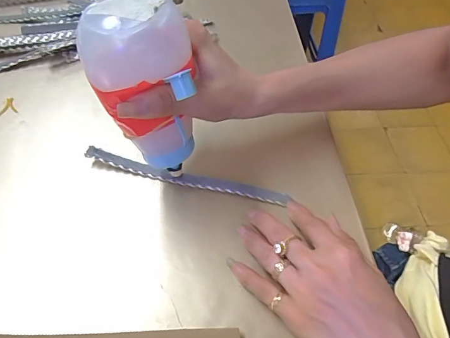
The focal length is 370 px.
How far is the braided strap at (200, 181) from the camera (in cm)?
33.9
